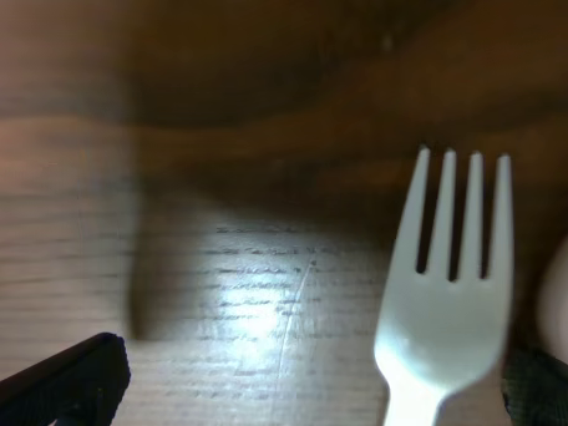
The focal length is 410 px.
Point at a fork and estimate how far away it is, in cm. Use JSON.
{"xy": [442, 324], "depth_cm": 8.4}
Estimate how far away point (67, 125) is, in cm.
8.3
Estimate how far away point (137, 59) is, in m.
0.078
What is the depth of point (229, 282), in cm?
9.5
